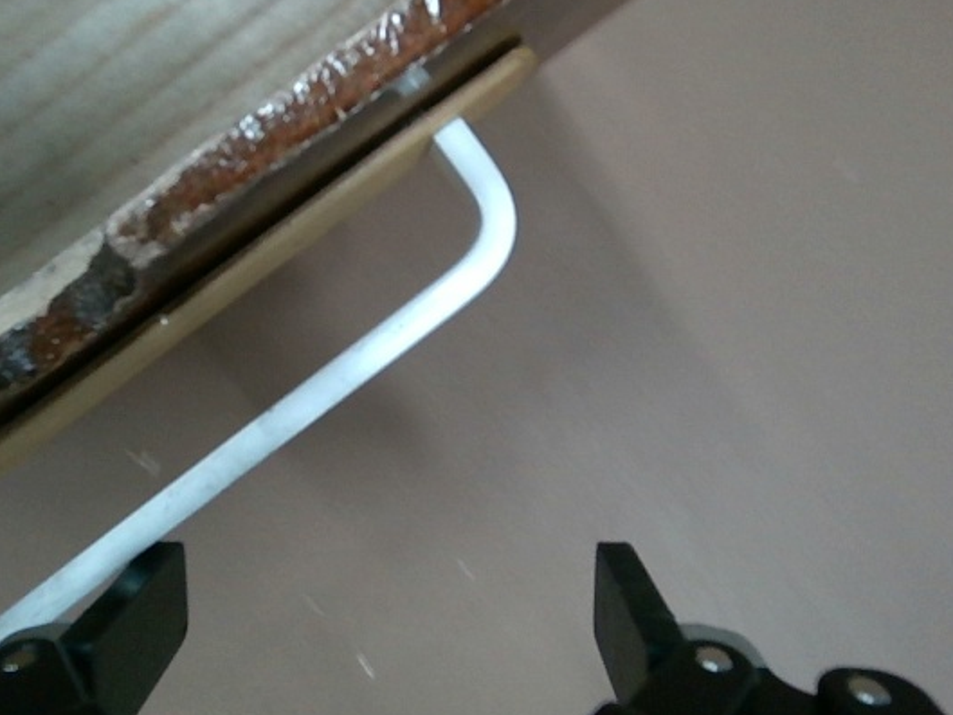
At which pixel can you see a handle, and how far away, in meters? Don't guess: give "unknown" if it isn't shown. (393, 335), 0.143 metres
